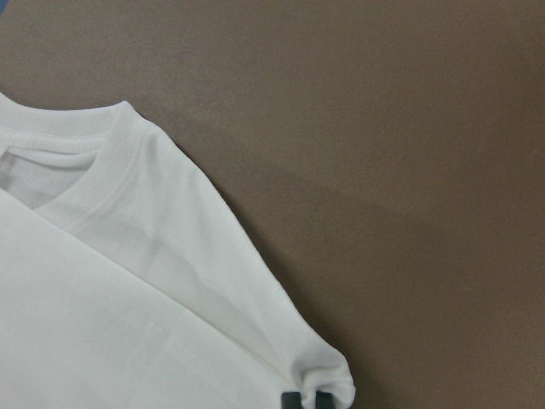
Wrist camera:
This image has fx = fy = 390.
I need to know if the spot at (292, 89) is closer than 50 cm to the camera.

yep

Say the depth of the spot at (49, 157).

23.7 cm

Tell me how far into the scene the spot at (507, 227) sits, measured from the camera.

19.0 cm

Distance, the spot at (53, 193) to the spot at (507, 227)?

24.7 cm

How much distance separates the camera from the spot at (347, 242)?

20.1 cm

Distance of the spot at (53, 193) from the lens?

23.3 cm

